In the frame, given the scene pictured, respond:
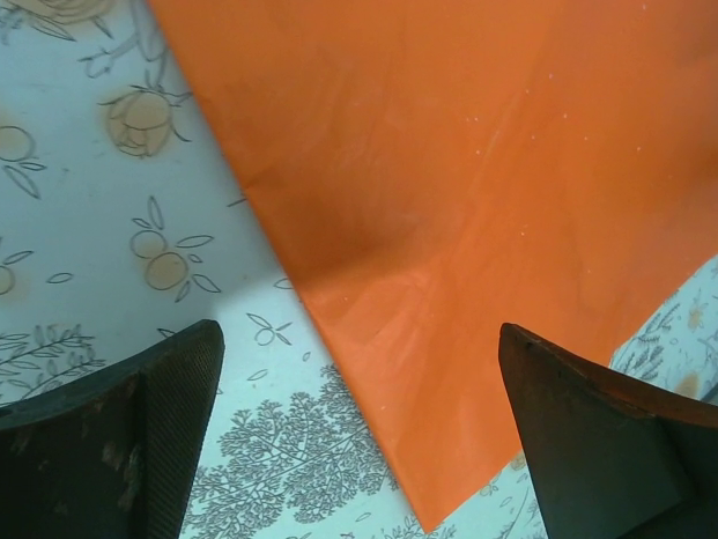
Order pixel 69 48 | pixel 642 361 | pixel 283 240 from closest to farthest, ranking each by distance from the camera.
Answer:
pixel 69 48
pixel 283 240
pixel 642 361

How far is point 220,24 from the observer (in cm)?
13.0

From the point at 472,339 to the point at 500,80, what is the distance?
0.11m

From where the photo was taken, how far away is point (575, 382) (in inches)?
3.75

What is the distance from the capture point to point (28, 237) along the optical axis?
0.397 feet

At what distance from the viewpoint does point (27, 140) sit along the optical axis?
0.12 meters

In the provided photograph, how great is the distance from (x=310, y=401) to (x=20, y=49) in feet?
0.47

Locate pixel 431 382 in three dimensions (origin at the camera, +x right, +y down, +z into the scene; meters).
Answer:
(0.033, 0.052, 0.206)

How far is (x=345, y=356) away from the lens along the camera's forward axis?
0.18 meters

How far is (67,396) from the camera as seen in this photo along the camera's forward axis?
8.5cm

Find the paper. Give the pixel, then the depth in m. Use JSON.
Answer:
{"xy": [475, 169], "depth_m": 0.189}

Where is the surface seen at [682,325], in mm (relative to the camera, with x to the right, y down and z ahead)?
(225, 39, 314)

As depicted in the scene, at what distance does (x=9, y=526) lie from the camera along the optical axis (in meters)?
0.06

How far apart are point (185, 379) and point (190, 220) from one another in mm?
50

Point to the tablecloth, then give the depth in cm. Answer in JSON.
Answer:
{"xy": [82, 227], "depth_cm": 12.7}

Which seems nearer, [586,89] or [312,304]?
[312,304]

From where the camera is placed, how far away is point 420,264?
0.19 meters

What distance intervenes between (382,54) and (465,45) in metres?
0.04

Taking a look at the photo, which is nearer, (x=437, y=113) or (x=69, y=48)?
(x=69, y=48)
